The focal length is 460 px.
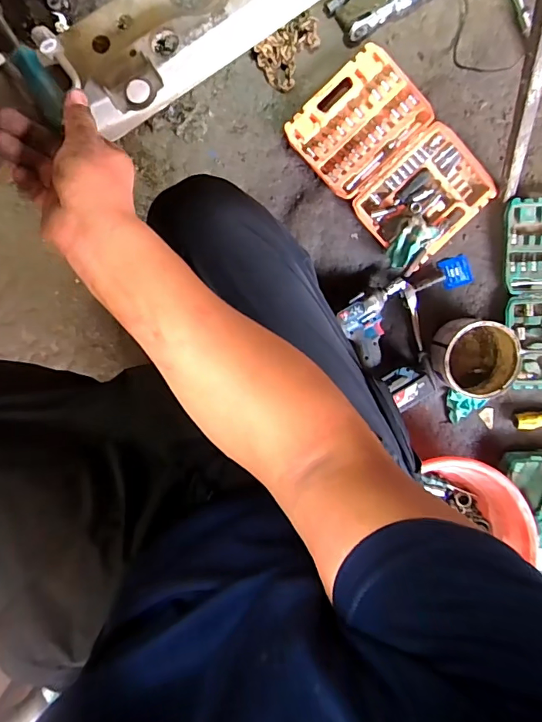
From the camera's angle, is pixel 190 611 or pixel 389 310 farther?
pixel 389 310

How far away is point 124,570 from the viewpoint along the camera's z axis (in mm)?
483

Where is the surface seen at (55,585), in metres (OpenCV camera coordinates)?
(-0.210, 0.218, 0.468)

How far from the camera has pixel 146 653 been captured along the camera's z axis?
13.32 inches

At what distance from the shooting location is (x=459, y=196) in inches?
36.40

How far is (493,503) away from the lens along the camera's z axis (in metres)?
0.982

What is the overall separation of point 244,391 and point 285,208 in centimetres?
67.0

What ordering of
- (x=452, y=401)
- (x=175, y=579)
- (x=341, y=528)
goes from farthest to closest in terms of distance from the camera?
(x=452, y=401) > (x=175, y=579) > (x=341, y=528)

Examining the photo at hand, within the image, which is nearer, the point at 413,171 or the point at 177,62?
the point at 177,62

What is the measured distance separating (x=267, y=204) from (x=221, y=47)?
0.511 m

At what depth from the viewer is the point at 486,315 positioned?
96.1 cm

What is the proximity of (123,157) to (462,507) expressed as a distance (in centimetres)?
99.0

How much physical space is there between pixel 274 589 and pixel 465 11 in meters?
1.082

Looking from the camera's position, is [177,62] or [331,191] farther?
[331,191]

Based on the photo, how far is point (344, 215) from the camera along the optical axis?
0.936 metres

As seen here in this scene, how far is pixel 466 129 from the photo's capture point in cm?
91.4

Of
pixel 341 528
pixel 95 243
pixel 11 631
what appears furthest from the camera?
pixel 11 631

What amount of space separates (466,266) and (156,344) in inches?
30.94

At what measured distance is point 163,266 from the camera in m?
0.359

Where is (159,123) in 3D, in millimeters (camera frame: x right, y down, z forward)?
(-227, -486, 909)

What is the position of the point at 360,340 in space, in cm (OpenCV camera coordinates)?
(18.2, -4.3, 92.0)

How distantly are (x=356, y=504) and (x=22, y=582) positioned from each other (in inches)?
13.80

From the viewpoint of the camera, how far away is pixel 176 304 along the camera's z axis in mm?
357
